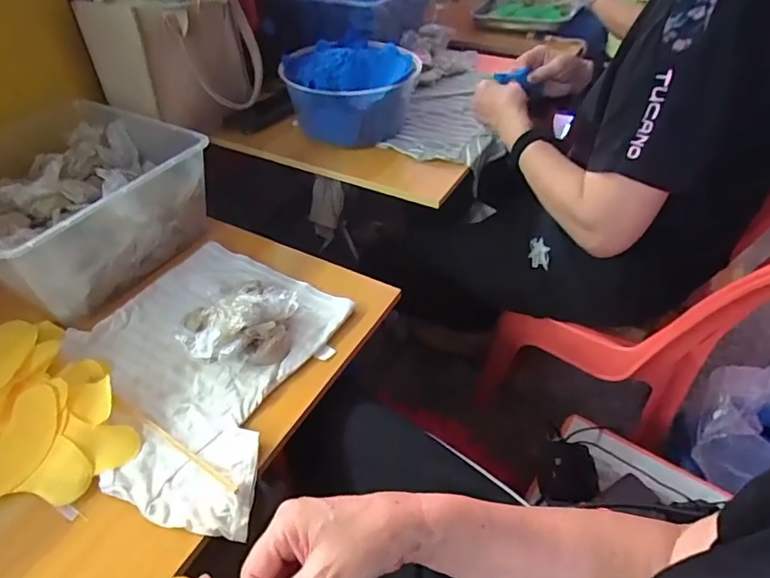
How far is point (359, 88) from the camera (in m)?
0.784
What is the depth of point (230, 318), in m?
0.557
